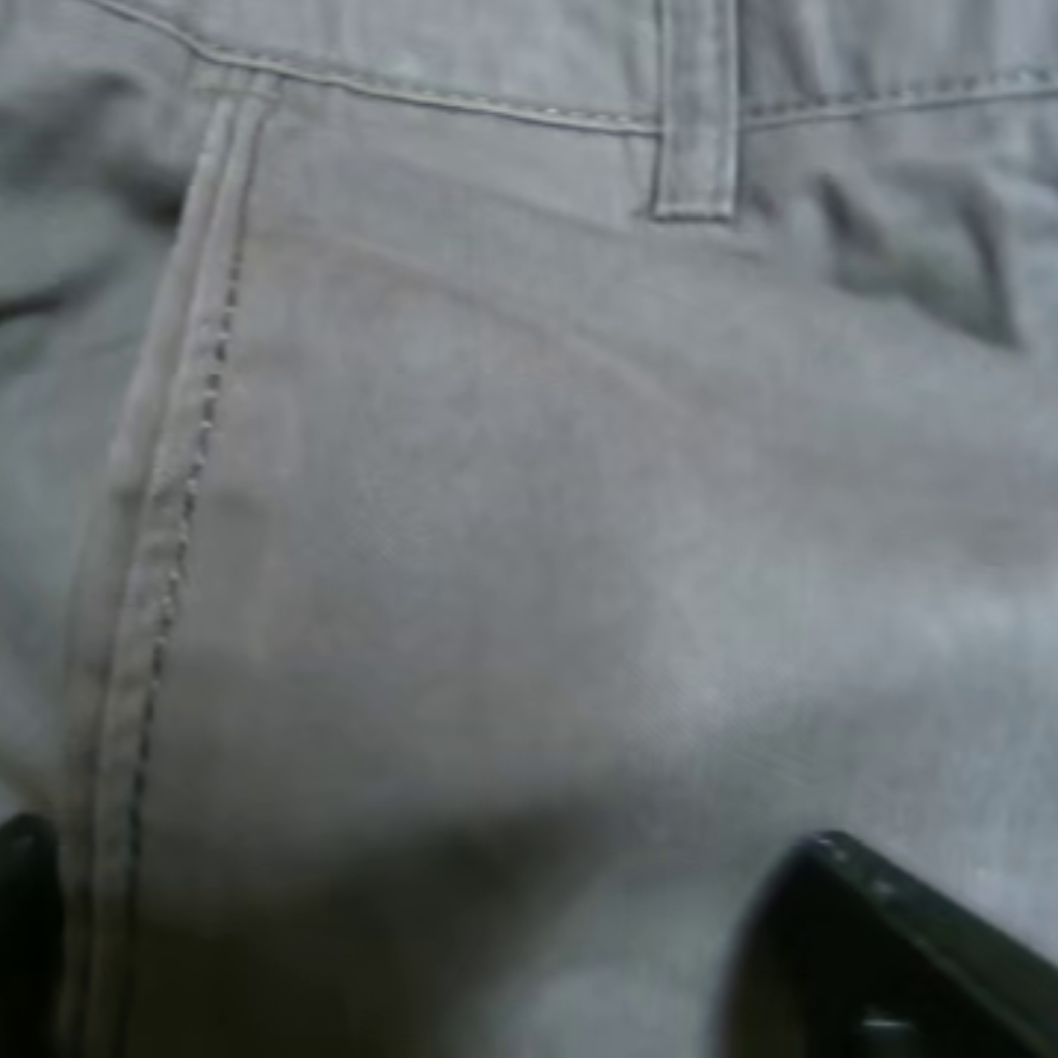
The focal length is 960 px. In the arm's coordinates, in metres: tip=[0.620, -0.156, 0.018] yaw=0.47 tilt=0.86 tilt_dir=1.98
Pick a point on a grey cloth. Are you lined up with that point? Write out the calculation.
Grey cloth: pixel (564, 443)
Going straight down, the gripper lands at: (428, 871)
Error right in the picture ≈ 0.016 m
Error up in the picture ≈ 0.049 m
Picture right, in the arm's axes = (cos(yaw), sin(yaw)) = (cos(0.47), sin(0.47)) = (0.892, 0.453)
Picture up, in the arm's axes = (-sin(yaw), cos(yaw)) = (-0.453, 0.892)
Move = error right * picture right + error up * picture up = 0.016 * (0.892, 0.453) + 0.049 * (-0.453, 0.892) = (-0.008, 0.051) m
Goal = tip + move = (0.620, -0.156) + (-0.008, 0.051) = (0.612, -0.105) m
Length of the move = sqrt((-0.008)^2 + 0.051^2) = 0.052 m
Lined up (within 0.02 m)? 0.052 >= 0.02, so no
